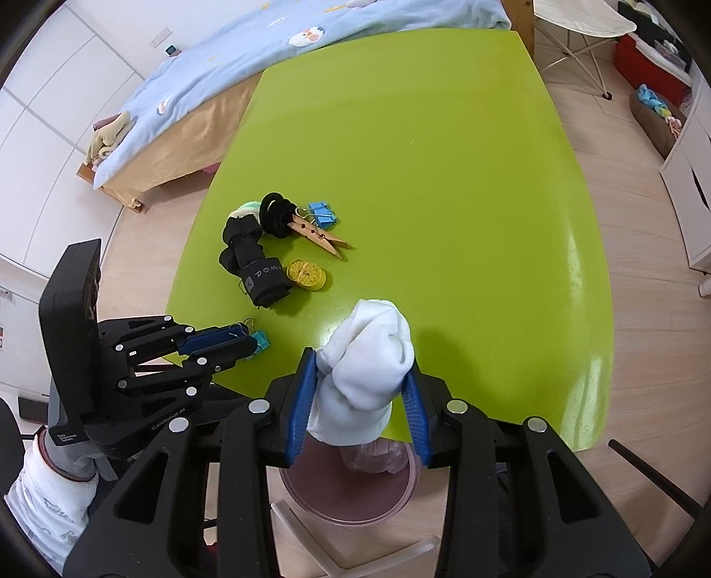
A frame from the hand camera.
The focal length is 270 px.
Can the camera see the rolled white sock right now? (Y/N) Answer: Y
